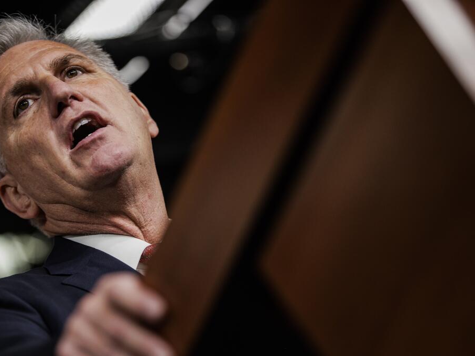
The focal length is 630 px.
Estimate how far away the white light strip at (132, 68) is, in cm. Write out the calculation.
Edge pixels: (123, 80), (146, 58)
True size ≈ 19.5 cm
Size in pixels = sqrt((146 - 123)^2 + (80 - 58)^2) = 32 px
Distance from the camera = focal length * true size / size in pixels = 630 * 19.5 / 32 = 383.9 cm
